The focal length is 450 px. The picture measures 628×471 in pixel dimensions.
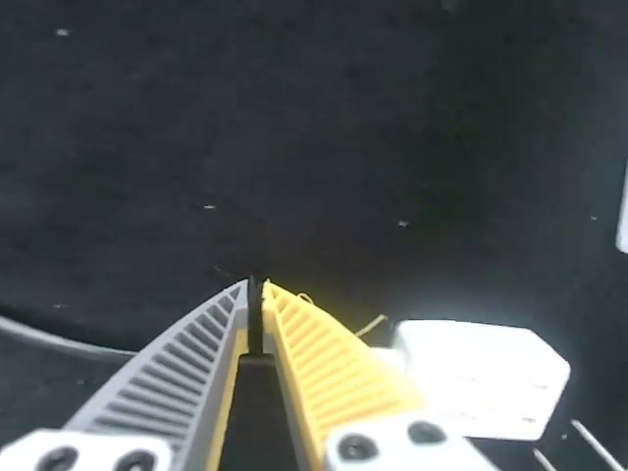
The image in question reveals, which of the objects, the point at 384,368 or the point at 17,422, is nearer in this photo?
the point at 384,368

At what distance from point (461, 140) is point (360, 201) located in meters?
0.032

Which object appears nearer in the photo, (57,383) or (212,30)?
(212,30)

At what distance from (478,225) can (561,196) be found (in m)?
0.027

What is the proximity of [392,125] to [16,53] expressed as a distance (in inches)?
3.49

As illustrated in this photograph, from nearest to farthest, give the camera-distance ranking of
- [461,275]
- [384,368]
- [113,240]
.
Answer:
[384,368], [113,240], [461,275]

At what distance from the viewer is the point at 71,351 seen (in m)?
0.121

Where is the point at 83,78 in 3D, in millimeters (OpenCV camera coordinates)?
(-49, -34, 100)

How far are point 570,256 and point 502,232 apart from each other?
0.088ft

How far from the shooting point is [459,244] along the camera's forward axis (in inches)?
5.24

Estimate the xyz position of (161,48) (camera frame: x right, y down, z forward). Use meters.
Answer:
(-0.032, -0.041, 0.101)

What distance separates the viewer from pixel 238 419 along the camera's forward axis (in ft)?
0.451

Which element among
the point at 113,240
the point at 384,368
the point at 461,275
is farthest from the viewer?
the point at 461,275

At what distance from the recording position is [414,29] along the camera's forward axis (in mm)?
110

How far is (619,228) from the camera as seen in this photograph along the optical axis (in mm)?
139

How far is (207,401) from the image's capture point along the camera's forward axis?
0.085m

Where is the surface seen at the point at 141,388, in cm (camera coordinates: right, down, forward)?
(-3.1, 3.0, 8.6)

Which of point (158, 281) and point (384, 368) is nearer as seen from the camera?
point (384, 368)

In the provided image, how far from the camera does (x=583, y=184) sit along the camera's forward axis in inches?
5.30

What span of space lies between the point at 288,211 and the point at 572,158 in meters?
0.085

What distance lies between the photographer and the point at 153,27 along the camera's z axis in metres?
0.099

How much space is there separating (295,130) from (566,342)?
0.119 m

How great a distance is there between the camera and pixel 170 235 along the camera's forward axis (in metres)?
0.116
